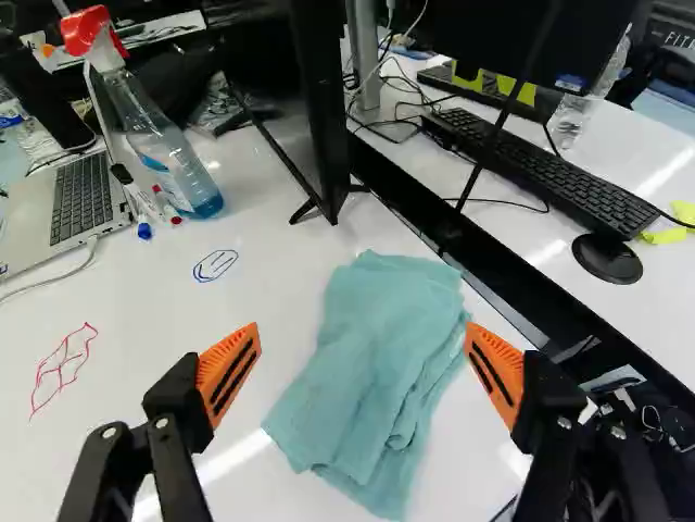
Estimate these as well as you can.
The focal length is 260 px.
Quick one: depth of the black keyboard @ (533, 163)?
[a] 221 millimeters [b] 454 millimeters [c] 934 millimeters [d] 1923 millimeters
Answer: b
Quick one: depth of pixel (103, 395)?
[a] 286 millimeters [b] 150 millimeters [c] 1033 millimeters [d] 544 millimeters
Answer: a
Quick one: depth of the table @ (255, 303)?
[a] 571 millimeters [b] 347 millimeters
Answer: b
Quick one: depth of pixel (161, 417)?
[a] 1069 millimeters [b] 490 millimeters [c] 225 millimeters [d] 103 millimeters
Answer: d
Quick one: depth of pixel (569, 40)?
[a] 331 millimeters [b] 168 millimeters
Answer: a
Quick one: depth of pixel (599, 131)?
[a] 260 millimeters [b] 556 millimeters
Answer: b
